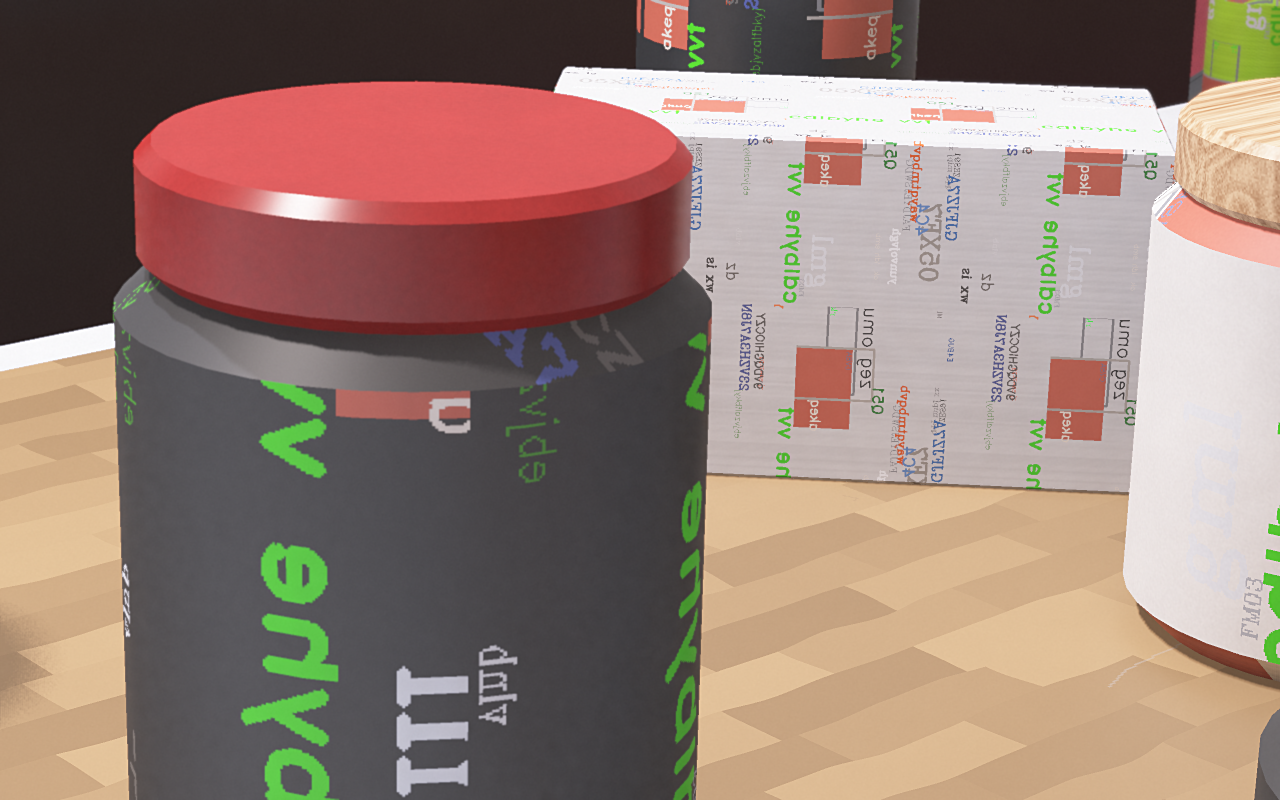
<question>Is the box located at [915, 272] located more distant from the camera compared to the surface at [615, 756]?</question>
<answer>Yes</answer>
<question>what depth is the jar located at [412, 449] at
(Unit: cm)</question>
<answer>32.3 cm</answer>
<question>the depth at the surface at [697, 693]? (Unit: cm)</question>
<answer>36.5 cm</answer>
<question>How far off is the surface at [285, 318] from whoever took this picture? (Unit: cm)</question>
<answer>32.5 cm</answer>
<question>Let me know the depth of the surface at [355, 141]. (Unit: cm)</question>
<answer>34.6 cm</answer>
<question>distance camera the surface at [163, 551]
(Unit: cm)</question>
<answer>34.1 cm</answer>
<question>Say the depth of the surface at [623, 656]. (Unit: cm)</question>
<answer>34.3 cm</answer>
